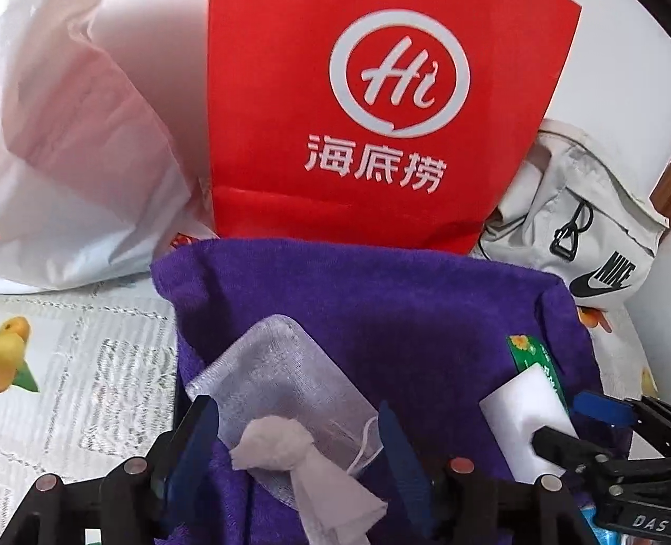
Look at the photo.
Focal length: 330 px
The purple towel near x=387, y=312 and the sheer white drawstring pouch near x=282, y=375: which of them is farther from the lens? -> The purple towel
Is it the case that the surface at x=395, y=176 lies farther from the camera than the crumpled white tissue near x=304, y=470? -> Yes
Compute the depth of the sponge near x=520, y=421 in camera coordinates. -> 17 cm
distance from camera to the tablecloth near x=56, y=375? -> 14 cm
Work out how far the red paper bag near x=356, y=95 is from the camera's viewpoint. -> 17 cm
